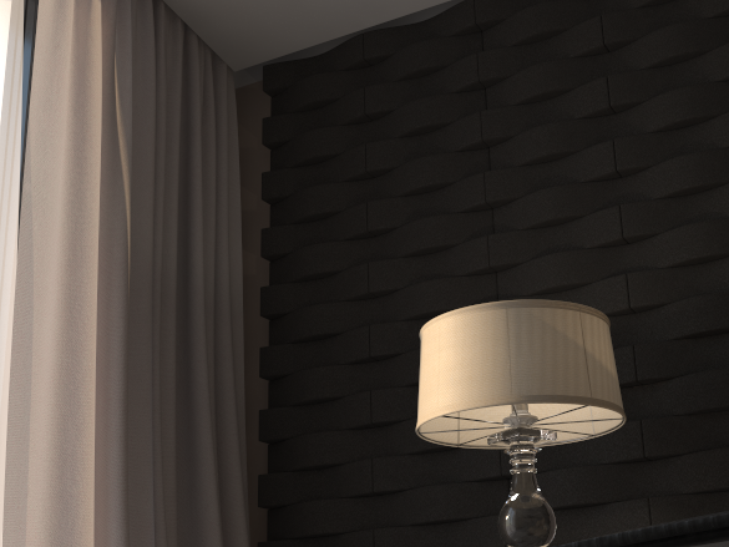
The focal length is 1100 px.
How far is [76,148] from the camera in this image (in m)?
2.94

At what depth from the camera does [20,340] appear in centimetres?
262

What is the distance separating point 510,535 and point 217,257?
1.58 metres

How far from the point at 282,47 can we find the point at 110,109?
2.71 ft

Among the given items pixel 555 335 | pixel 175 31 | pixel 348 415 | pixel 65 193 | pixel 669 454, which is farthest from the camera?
pixel 175 31

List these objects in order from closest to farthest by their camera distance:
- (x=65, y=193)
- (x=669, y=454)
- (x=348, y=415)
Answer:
(x=669, y=454)
(x=65, y=193)
(x=348, y=415)

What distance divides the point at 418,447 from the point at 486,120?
0.99 metres

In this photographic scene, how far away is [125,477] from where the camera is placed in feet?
8.87

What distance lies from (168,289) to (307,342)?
1.51ft

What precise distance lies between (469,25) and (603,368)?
1.48m

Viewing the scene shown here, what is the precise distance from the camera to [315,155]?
140 inches

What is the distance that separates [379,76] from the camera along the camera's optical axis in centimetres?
357

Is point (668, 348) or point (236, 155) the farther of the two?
point (236, 155)

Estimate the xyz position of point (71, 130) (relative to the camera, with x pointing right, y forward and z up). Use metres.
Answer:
(-0.75, 2.95, 0.37)

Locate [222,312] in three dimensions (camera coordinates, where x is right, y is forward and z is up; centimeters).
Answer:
(-43, 345, -12)

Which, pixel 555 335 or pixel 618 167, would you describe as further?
pixel 618 167

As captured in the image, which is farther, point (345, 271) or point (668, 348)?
point (345, 271)

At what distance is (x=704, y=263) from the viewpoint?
280cm

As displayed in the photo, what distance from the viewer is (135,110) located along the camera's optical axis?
3218 mm

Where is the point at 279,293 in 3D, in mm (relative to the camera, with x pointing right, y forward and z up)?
(-263, 3488, -64)

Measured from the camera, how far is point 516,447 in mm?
2342

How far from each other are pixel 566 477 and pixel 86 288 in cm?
130

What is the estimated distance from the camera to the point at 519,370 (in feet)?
7.25
